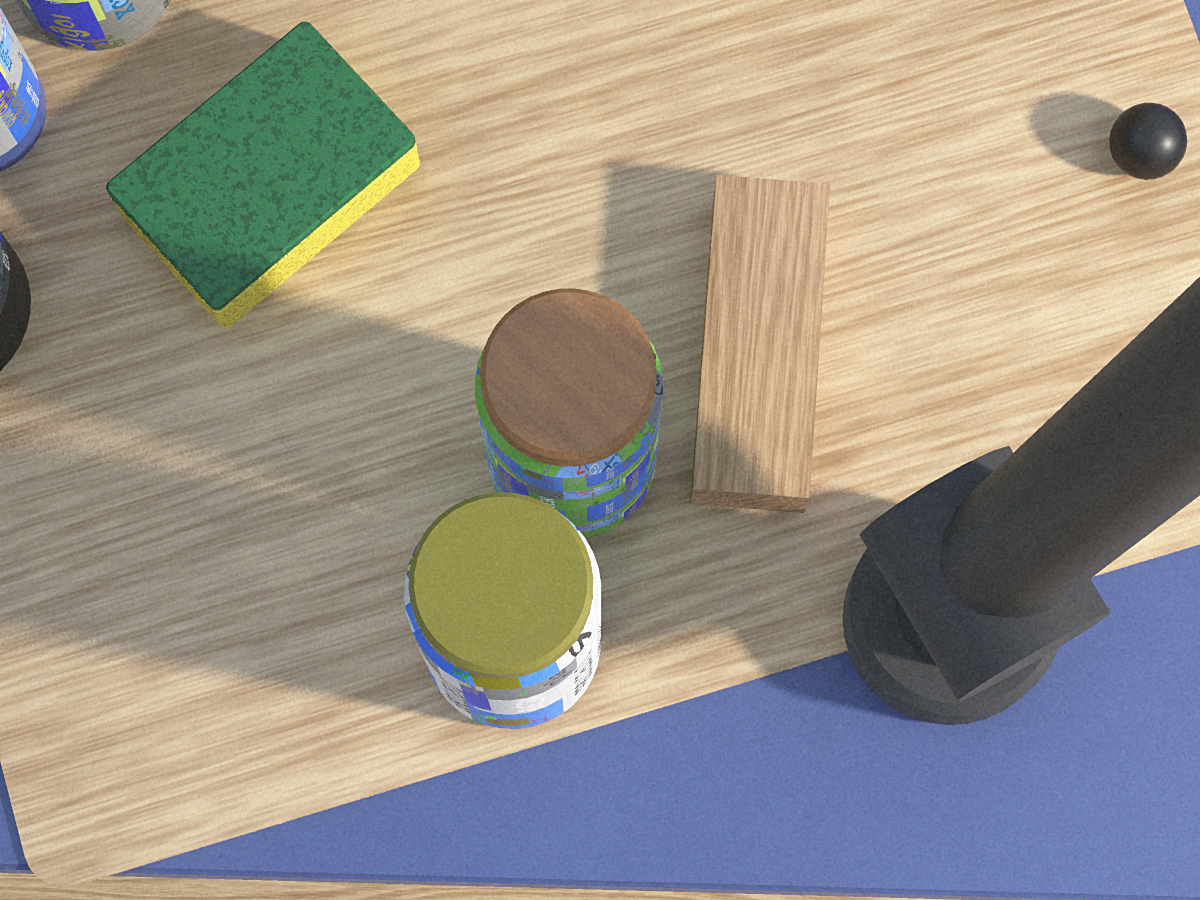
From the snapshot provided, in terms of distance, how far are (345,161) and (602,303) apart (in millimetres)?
168

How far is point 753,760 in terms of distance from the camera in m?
1.03

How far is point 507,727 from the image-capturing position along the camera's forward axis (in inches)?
40.31

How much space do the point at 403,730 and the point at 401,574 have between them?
0.06 meters

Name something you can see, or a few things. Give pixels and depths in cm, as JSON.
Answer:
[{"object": "sponge", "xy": [265, 174], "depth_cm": 104.8}, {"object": "ball", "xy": [1148, 141], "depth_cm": 105.5}]

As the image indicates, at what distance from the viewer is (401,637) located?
1.04m

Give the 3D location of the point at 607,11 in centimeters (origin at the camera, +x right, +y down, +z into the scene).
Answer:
(0.3, -17.7, 109.7)

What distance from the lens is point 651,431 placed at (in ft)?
3.09

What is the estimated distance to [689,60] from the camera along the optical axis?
3.585ft

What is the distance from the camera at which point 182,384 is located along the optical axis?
3.488 feet

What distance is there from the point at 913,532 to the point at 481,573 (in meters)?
0.15

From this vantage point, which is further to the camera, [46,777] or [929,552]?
[46,777]

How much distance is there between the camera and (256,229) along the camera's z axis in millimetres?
1043

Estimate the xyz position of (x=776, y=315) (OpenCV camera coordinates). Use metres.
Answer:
(0.068, -0.052, 1.040)

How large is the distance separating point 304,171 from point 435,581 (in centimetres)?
21.6

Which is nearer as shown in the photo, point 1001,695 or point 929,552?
point 929,552

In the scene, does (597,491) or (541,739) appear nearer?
(597,491)

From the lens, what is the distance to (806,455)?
1.03 meters
